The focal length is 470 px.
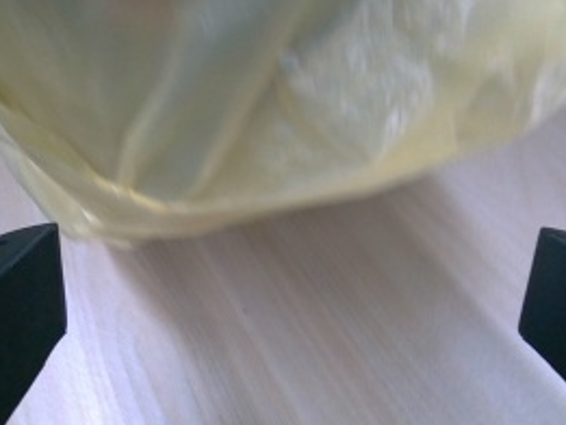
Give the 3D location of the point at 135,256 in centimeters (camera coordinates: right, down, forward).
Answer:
(-6.2, 1.9, 19.5)

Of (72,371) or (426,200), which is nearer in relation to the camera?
(72,371)

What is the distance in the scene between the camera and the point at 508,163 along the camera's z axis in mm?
219

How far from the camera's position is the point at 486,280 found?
18.8 centimetres

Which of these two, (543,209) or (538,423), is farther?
(543,209)

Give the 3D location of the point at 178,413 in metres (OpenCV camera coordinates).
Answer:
(-0.036, 0.070, 0.162)

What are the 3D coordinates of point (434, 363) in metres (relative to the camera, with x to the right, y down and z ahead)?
(0.053, 0.053, 0.172)

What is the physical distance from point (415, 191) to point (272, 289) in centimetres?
7.7

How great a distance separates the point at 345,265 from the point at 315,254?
0.51 inches

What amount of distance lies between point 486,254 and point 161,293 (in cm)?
13.0

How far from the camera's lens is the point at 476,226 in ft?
0.660

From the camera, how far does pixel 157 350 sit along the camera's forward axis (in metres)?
0.174

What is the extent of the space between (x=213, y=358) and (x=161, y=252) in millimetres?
51

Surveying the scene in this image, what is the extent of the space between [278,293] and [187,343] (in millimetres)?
40

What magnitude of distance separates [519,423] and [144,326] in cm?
13.5

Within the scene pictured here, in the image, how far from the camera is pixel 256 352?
174mm

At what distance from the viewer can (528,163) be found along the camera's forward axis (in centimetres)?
21.8

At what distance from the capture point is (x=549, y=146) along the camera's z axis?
223mm

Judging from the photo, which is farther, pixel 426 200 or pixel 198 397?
pixel 426 200

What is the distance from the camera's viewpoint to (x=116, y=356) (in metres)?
0.172

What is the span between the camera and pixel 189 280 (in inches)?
7.44
